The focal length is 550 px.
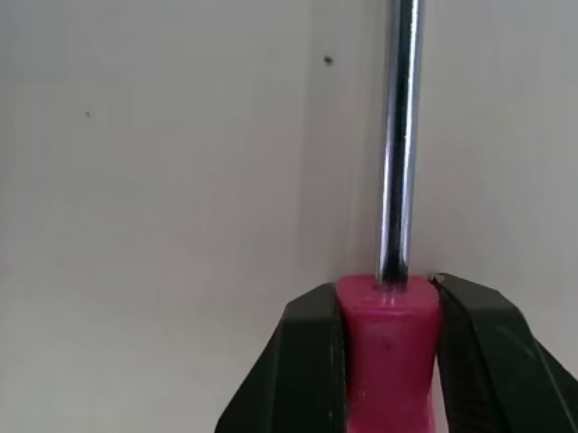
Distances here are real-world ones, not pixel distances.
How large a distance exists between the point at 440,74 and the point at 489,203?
0.024 meters

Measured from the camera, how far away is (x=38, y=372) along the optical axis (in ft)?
0.373

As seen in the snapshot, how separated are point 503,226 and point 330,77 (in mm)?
40

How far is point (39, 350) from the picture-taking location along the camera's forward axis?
0.369 feet

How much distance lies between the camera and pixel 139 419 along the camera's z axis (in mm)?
114

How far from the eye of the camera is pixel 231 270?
104 mm

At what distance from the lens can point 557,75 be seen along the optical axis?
0.088 metres

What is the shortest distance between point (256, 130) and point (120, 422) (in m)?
0.067

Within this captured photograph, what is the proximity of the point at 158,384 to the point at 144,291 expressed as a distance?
20mm

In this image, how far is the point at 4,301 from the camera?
0.362 ft

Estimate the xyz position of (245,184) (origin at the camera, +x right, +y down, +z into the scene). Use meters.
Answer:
(-0.007, -0.006, 0.100)

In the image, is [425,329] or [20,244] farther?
[20,244]

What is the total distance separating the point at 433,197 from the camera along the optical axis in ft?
0.309

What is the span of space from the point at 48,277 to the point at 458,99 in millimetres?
82

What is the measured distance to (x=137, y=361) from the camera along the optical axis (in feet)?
0.363

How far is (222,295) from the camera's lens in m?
0.105

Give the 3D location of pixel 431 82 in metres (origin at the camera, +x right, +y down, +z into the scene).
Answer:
(0.024, -0.022, 0.090)

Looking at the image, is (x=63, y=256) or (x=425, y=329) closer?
(x=425, y=329)

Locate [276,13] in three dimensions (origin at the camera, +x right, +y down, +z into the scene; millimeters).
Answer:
(-2, -33, 92)

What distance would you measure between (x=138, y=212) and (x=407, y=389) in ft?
0.188
